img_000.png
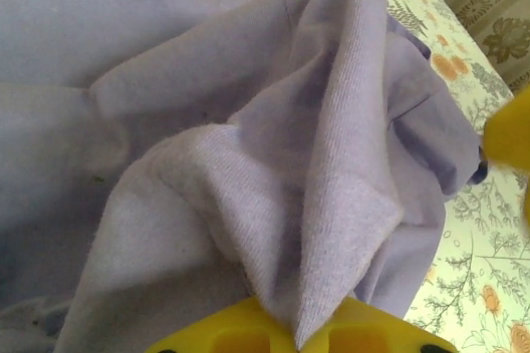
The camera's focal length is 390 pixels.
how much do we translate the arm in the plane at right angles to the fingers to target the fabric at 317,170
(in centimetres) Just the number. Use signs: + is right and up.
(0.3, 3.8)
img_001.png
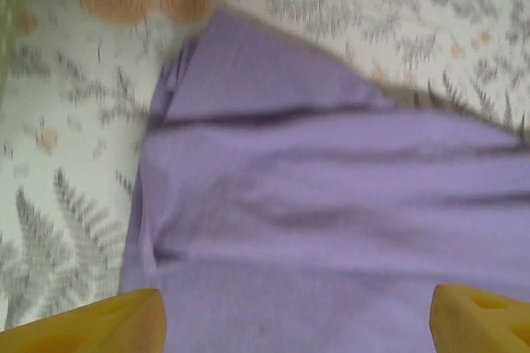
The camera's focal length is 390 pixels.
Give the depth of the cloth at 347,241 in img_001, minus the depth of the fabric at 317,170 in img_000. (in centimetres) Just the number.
19.5
